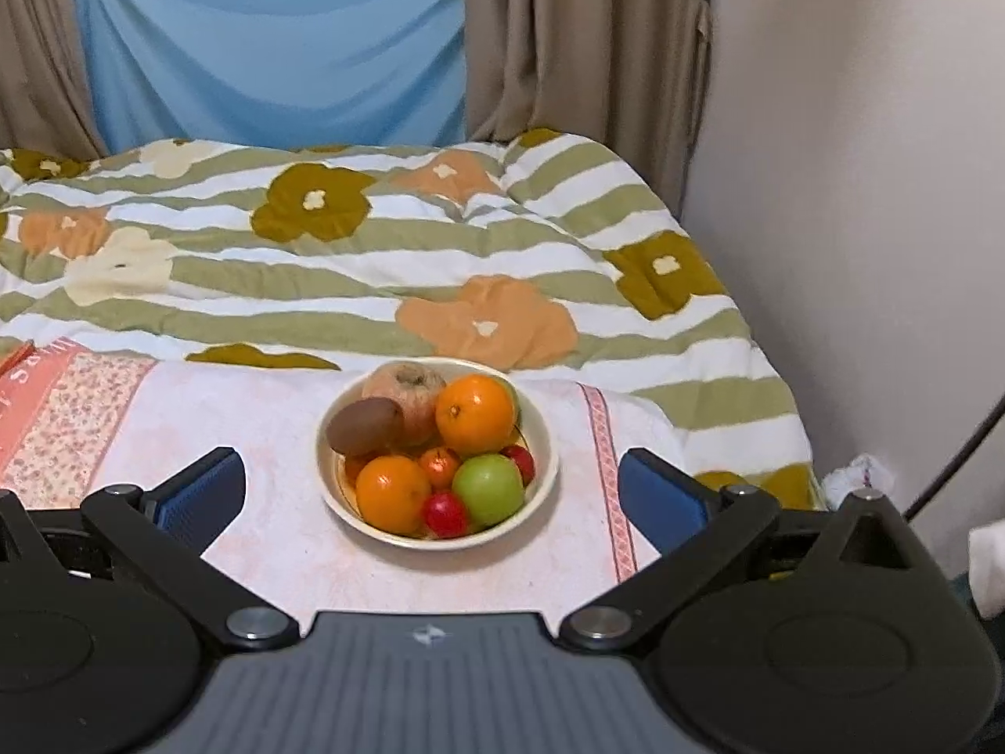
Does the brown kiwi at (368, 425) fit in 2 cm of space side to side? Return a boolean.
false

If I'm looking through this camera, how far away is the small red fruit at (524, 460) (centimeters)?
44.9 cm

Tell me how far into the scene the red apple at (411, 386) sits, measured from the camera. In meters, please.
0.464 m

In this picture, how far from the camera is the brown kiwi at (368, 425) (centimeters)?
41.8 cm

